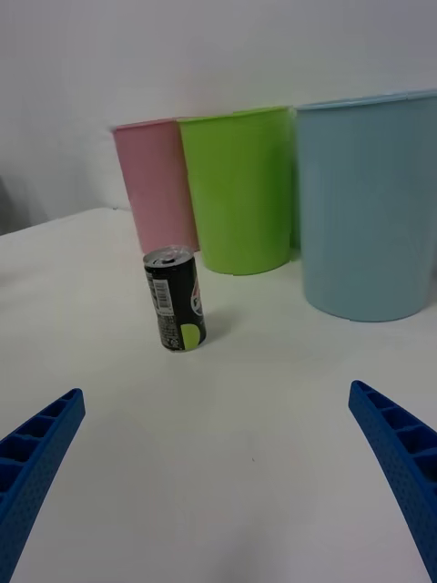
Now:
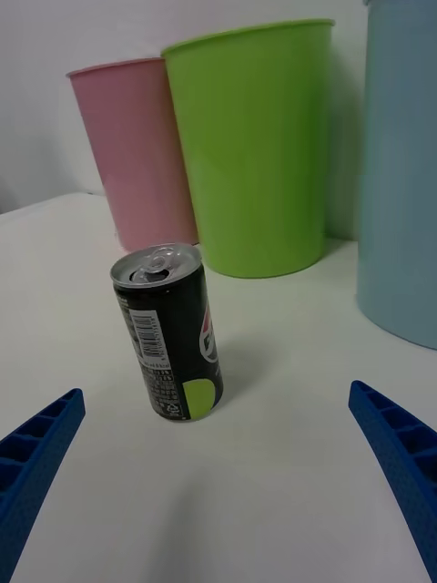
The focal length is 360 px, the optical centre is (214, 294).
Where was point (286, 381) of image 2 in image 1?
[245, 333]
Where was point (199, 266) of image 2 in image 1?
[192, 257]
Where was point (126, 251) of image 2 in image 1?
[145, 254]
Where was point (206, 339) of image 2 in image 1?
[195, 300]
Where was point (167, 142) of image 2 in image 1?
[179, 177]
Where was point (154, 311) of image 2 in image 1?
[166, 280]
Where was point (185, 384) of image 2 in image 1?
[182, 326]
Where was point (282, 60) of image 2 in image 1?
[253, 133]
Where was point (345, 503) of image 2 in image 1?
[264, 385]
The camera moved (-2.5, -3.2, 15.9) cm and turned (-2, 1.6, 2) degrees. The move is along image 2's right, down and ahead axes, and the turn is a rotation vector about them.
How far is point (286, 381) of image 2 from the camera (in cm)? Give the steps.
Match in image 1: (245, 333)
Lens distortion: small
Corrected for the turn = (245, 333) rotated by (2, -1.6, -2) degrees = (236, 319)
Parallax in y = 319 - 381 = -62 px
Pixels from centre = 319 - 294 = 25 px
Depth = (focal length * move down - pixels from centre * move ahead) / parallax = (360 * (-3.2) - 25 * 15.9) / (-62) = (-1152 - 397.5) / (-62) = -1549.5 / (-62) = 25.0 cm
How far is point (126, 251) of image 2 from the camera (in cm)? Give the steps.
Match in image 1: (145, 254)
Lens distortion: small
Corrected for the turn = (145, 254) rotated by (2, -1.6, -2) degrees = (133, 244)
Parallax in x = 133 - 126 = 7 px, too small to triangulate
Estimated depth: about 50.2 cm
